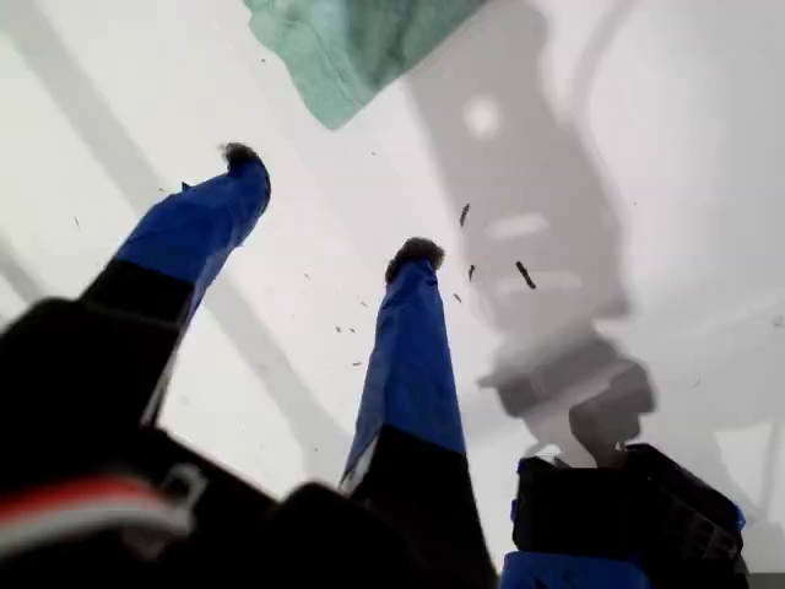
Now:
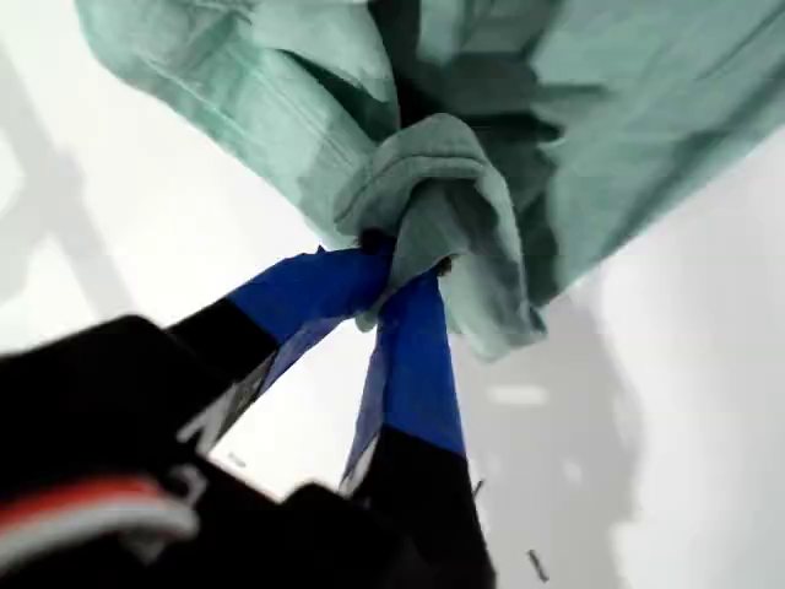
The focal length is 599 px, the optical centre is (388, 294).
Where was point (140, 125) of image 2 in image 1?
out of view
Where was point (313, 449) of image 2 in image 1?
[325, 204]
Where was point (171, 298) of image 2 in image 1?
[145, 43]
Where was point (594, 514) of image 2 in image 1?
[635, 215]
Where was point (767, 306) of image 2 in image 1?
out of view
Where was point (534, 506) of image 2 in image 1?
[568, 219]
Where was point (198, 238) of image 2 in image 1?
out of view
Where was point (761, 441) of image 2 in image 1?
out of view
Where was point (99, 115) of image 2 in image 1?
out of view
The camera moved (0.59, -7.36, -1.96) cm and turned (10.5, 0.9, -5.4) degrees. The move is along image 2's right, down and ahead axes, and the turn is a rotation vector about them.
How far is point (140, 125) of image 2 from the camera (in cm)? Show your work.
Match in image 1: out of view, so can't triangulate
Depth by eye ≈ 27.3 cm
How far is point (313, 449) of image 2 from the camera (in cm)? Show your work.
Match in image 1: (325, 204)
Lens distortion: small
Corrected for the turn = (325, 204) rotated by (-10.5, -0.9, 5.4) degrees = (320, 308)
Parallax in y = 308 - 449 = -141 px
Pixels from centre = 308 - 294 = 14 px
Depth = (focal length * move down - pixels from centre * move ahead) / parallax = (599 * (-7.36) - 14 * (-1.96)) / (-141) = (-4408.64 - (-27.44)) / (-141) = -4381.2 / (-141) = 31.1 cm
